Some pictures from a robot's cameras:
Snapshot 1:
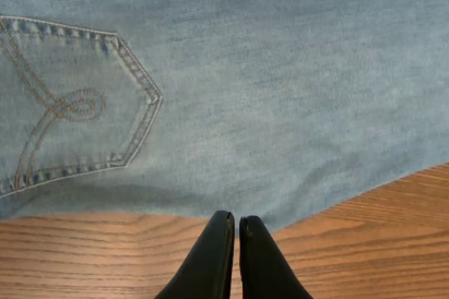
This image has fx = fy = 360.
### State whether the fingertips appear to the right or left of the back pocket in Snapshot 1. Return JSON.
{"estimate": "right"}

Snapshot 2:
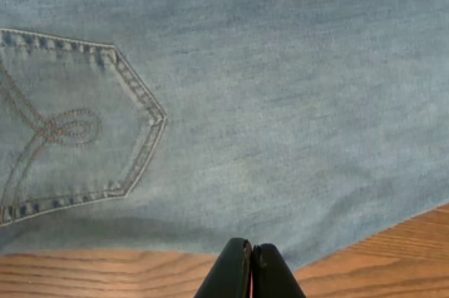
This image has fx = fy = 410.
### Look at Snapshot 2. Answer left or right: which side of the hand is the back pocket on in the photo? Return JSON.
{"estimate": "left"}

